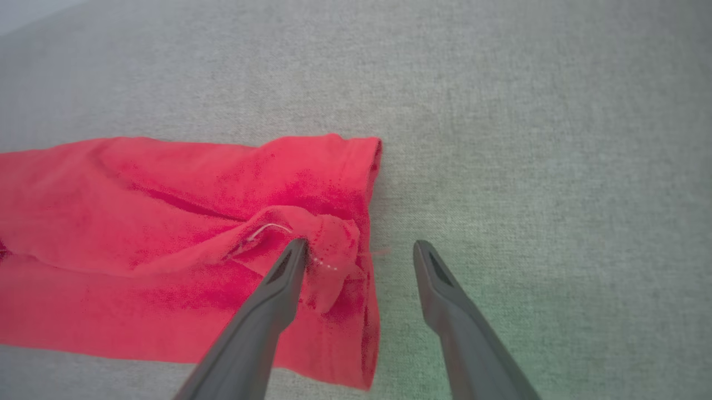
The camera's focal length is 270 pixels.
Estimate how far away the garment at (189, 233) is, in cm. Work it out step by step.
Actual size: about 12.5 cm
Edge pixels: (188, 362), (191, 143)
Apparent size = sqrt((191 - 188)^2 + (362 - 143)^2) = 219 px
Depth = focal length * actual size / apparent size = 270 * 12.5 / 219 = 15.4 cm
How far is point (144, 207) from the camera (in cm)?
15.5
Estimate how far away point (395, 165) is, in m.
0.14
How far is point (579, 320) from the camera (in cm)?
11.4
